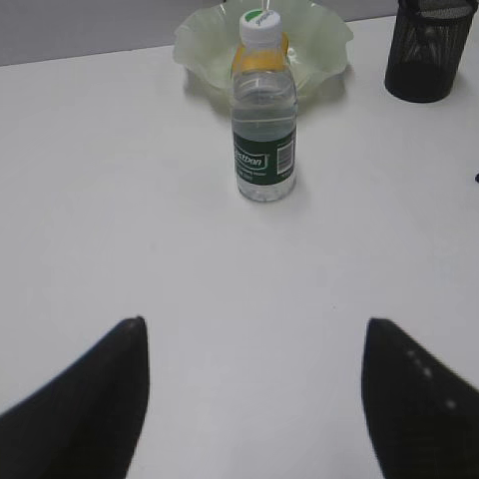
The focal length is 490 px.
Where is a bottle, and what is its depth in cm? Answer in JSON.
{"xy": [265, 107], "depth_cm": 40.1}
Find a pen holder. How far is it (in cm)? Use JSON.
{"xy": [432, 27], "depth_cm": 51.6}
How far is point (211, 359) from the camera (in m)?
0.38
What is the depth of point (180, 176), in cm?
51.1
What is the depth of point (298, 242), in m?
0.45
